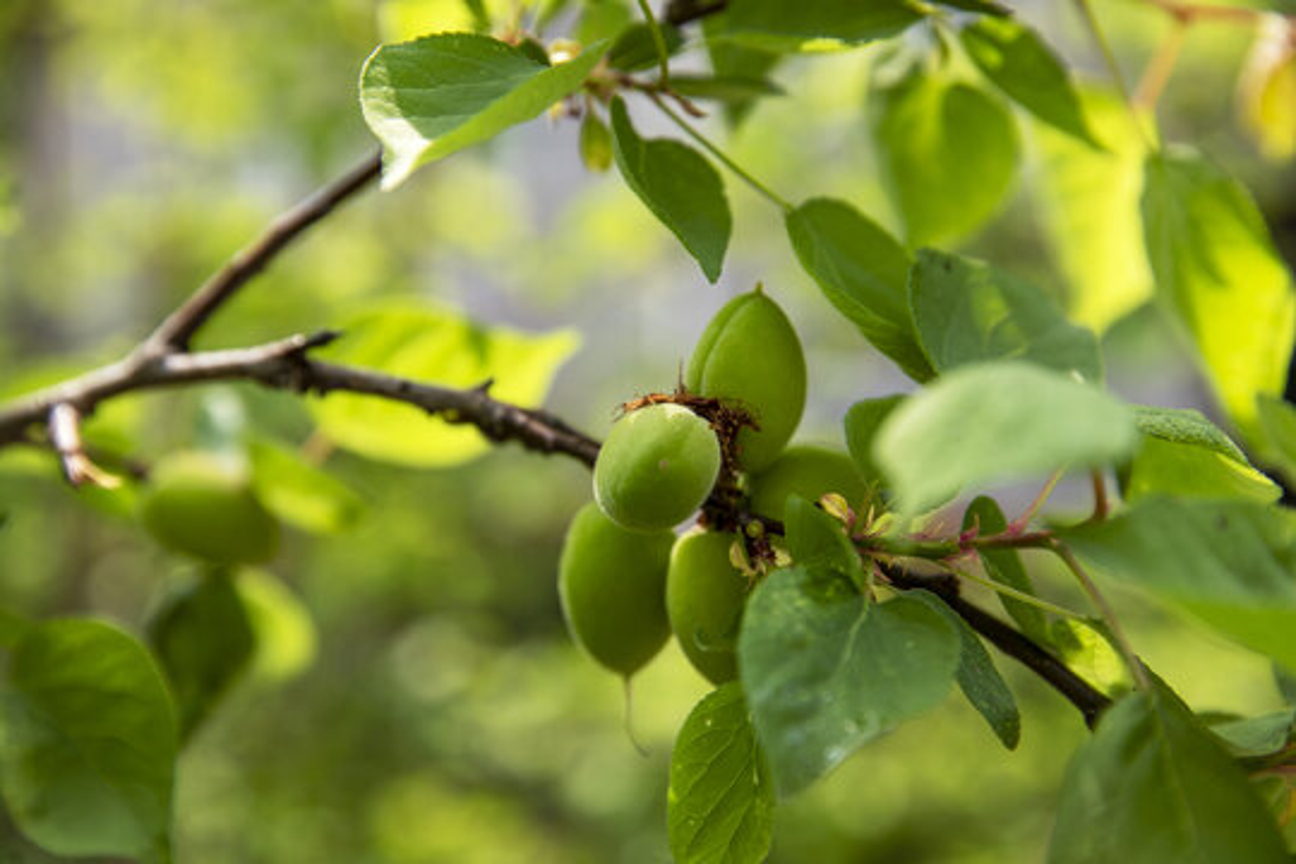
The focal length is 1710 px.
farther one between the green apricot near (754,373) and the sunlit leaf near (1220,279): The sunlit leaf.
the green apricot near (754,373) width, estimated: 1.8 cm.
width across the green leaf near (433,363): 3.5 cm.
the green leaf near (433,363) major axis length: 5.6 cm.
farther of the cluster of green apricot near (675,481) and the green leaf near (433,363): The green leaf.
width across the cluster of green apricot near (675,481): 3.8 cm.
the cluster of green apricot near (675,481) span: 5.7 cm.
